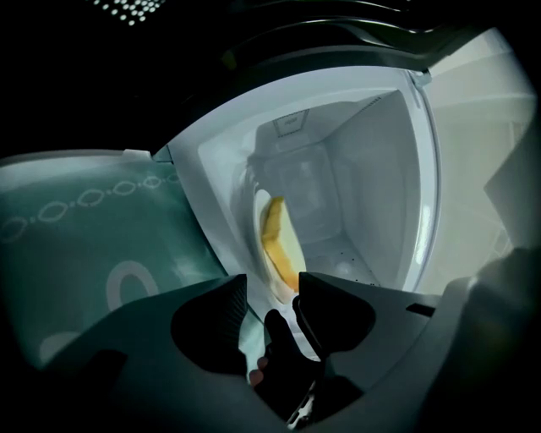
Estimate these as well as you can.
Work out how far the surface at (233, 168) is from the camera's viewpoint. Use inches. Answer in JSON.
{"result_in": 5.6}
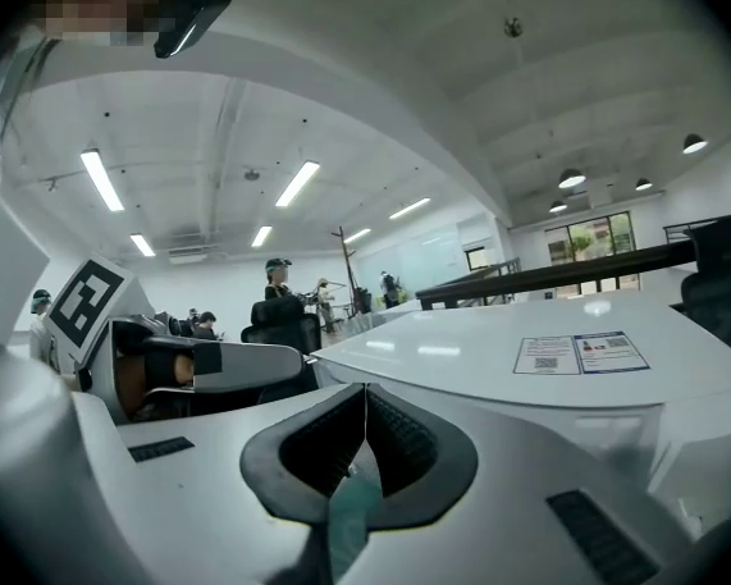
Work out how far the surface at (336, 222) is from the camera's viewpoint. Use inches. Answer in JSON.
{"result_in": 200.7}
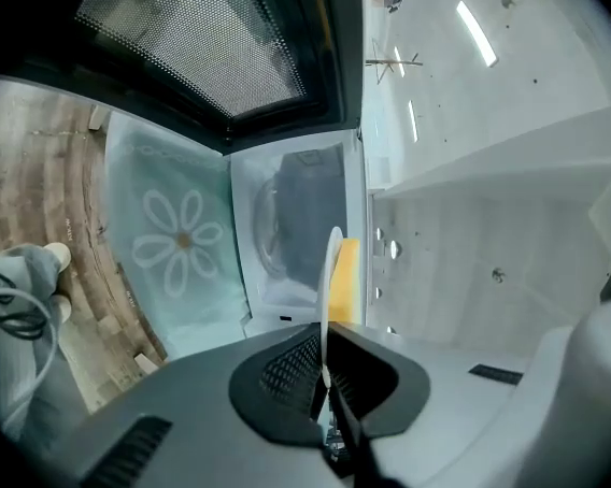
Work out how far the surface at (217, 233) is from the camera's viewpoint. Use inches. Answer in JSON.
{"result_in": 10.4}
